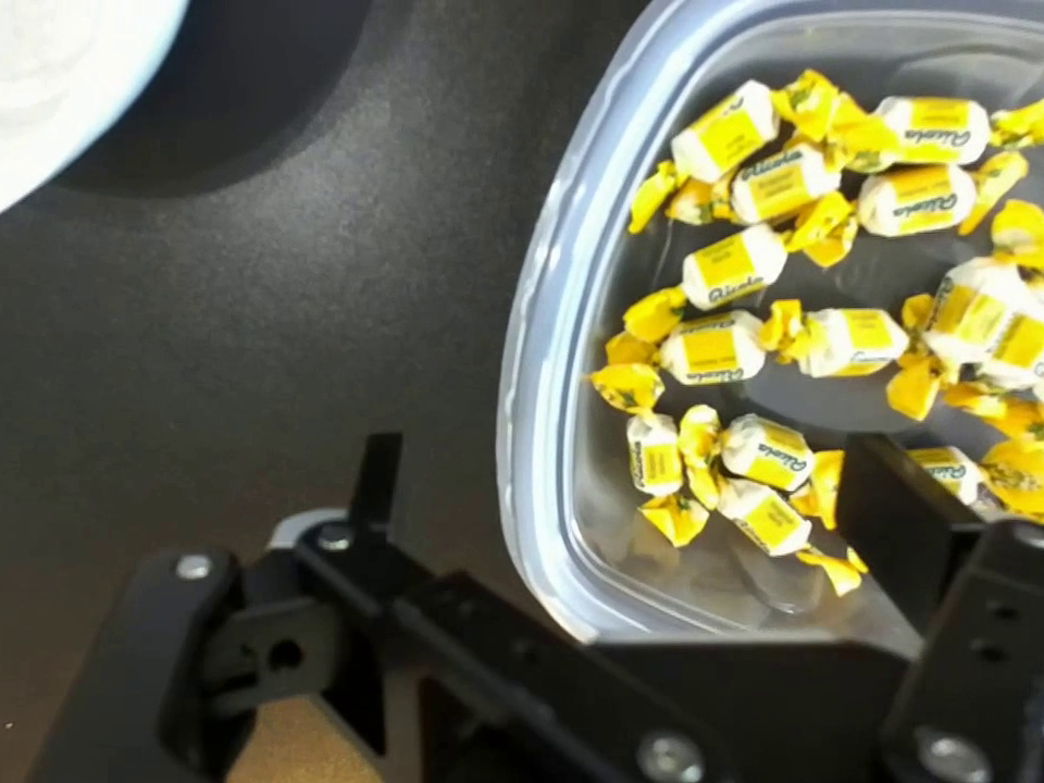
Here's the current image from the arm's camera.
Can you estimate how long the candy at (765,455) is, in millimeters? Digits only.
25

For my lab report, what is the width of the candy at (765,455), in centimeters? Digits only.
1.7

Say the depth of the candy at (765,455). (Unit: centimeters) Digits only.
21.6

